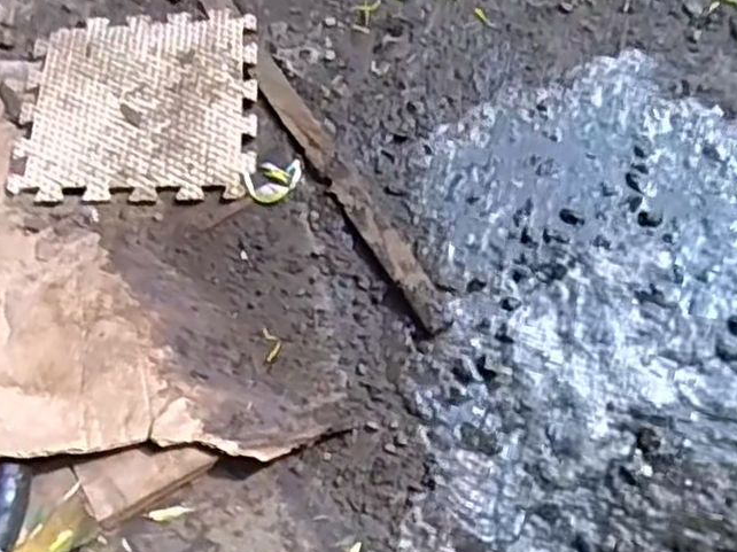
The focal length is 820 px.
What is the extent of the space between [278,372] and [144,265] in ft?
0.72

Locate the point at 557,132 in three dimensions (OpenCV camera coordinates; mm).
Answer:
(256, -194, 1110)

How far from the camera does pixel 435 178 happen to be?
1.09 metres

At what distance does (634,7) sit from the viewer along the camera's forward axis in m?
1.22

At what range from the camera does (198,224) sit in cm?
105.2

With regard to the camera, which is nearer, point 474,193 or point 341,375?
point 341,375

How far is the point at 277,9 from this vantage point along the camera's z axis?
1223mm

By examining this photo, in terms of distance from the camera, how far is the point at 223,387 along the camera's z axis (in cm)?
93.9

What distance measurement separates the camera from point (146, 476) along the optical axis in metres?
0.88

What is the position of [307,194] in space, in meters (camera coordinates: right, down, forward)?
(-0.080, -0.107, 1.073)

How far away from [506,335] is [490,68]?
0.41 metres

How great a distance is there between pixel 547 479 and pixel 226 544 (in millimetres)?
361

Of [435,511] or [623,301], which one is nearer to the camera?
[435,511]

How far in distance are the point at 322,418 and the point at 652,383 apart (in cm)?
39.0

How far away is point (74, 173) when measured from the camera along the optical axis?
1.08m

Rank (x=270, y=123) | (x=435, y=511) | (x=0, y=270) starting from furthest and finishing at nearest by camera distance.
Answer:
(x=270, y=123) → (x=0, y=270) → (x=435, y=511)

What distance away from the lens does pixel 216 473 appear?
2.969 feet

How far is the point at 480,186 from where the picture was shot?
1.08 m

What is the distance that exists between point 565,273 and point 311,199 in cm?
33.8

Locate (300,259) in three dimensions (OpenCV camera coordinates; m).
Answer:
(-0.086, -0.020, 1.033)

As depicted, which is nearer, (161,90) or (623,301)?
(623,301)

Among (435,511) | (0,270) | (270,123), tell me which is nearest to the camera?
(435,511)

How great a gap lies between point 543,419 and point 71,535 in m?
0.53
